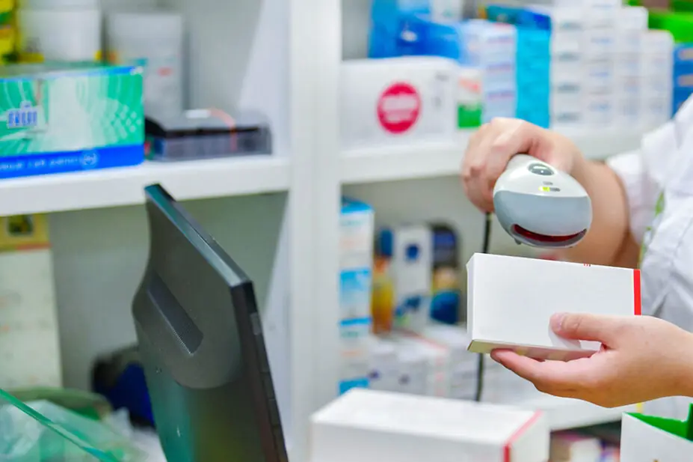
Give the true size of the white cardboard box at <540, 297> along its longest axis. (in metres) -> 0.14 m
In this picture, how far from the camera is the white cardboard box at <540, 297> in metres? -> 1.25 m
